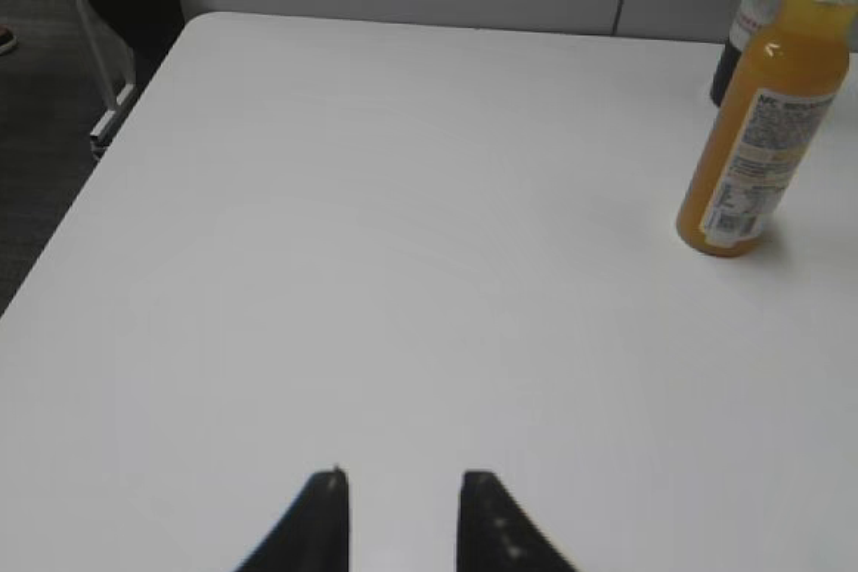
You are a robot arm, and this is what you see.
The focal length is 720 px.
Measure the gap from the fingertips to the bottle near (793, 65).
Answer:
37.9 centimeters
